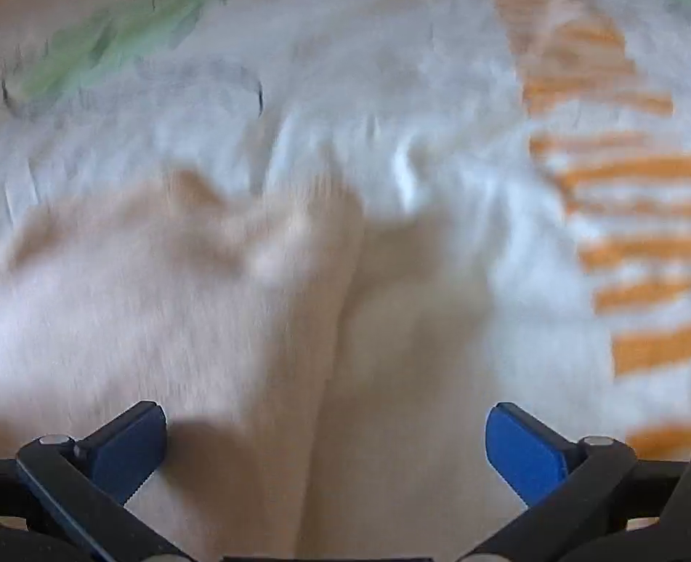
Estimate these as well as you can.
(1) Is point column 378, row 366 or is point column 373, row 216 the farther one from the camera?
Solution: Point column 373, row 216
(2) Is point column 415, row 308 or is point column 9, row 100 the farther one from the camera?
Solution: Point column 9, row 100
(3) Is point column 127, row 61 or is point column 399, row 353 the farther one from the camera?
Solution: Point column 127, row 61
